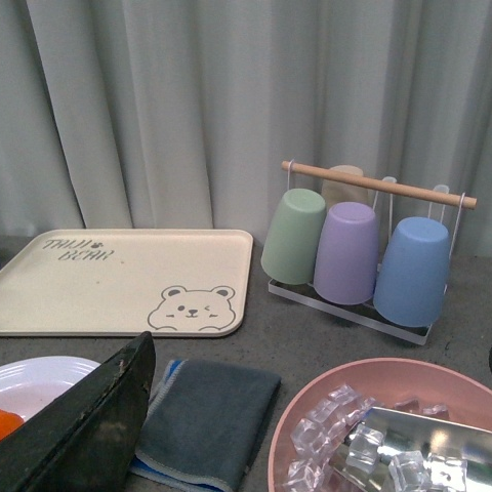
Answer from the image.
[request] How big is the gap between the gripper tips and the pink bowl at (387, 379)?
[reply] 0.278m.
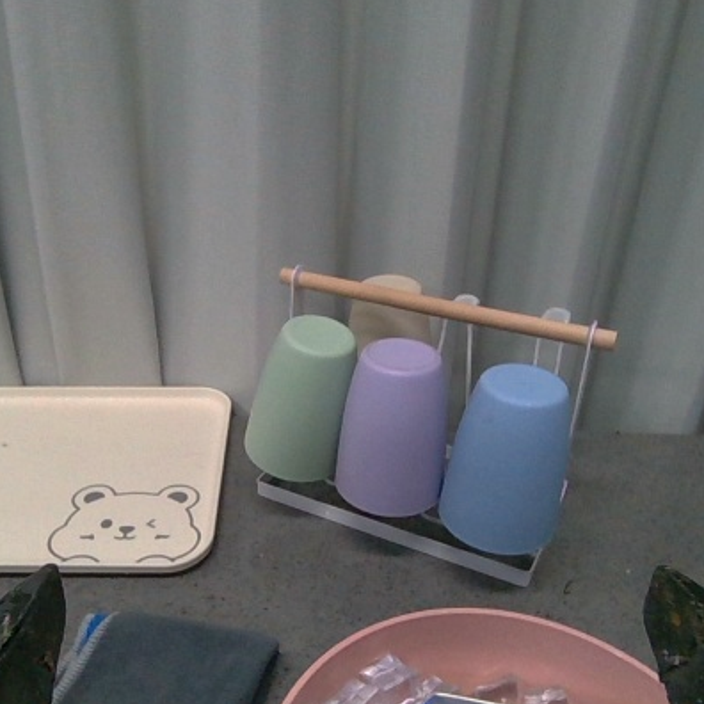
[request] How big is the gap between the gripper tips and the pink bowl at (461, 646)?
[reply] 0.277m.
